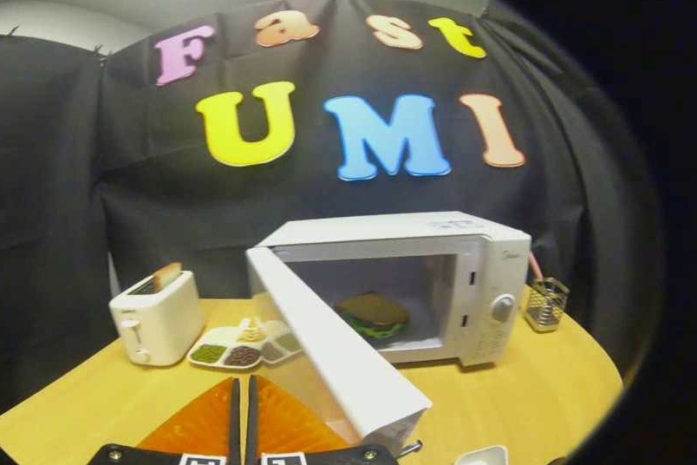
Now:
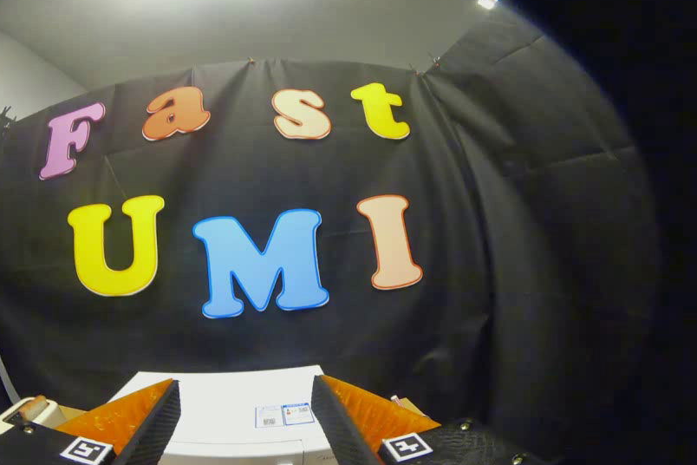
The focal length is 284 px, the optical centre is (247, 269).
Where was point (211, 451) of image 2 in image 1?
[406, 241]
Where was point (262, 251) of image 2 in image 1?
[388, 123]
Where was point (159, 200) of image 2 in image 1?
[289, 84]
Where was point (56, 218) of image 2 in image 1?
[181, 111]
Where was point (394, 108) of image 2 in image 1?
[467, 36]
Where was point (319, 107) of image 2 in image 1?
[407, 28]
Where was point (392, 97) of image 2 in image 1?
[462, 29]
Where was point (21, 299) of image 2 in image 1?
[144, 187]
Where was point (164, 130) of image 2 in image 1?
[278, 38]
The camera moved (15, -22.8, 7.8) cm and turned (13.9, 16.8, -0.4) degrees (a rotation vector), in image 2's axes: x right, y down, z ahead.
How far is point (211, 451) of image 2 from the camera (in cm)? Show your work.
In image 1: (406, 241)
Lens distortion: too large to triangulate
Depth by eye: about 29.7 cm
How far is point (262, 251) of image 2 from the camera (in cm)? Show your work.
In image 1: (388, 123)
Lens distortion: too large to triangulate
Depth by eye: about 72.8 cm
